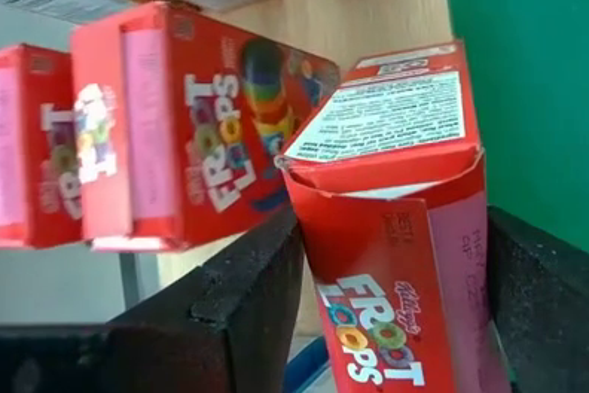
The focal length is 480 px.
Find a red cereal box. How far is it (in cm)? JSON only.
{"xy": [200, 94], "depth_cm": 15.1}
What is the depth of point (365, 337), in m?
0.097
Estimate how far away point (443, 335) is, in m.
0.091
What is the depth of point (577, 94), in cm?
33.7
